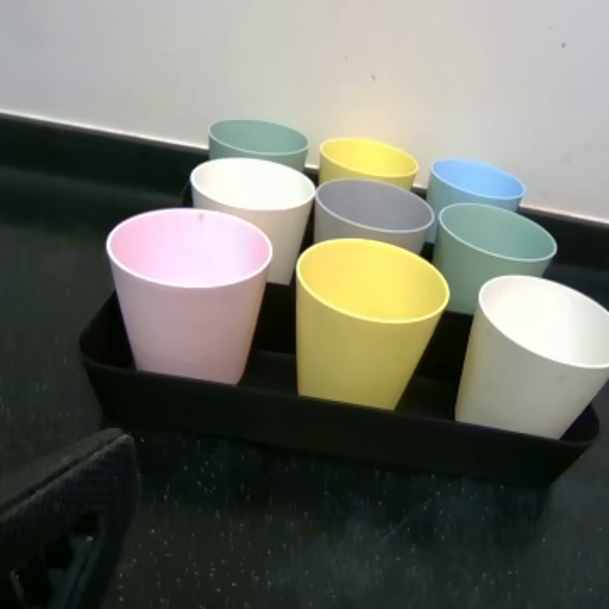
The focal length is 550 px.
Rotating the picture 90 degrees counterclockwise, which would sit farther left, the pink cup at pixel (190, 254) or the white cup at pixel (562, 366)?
the pink cup
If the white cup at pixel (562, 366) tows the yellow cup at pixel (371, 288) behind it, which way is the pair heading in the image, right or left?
right
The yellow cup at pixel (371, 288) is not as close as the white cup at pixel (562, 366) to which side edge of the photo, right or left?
right
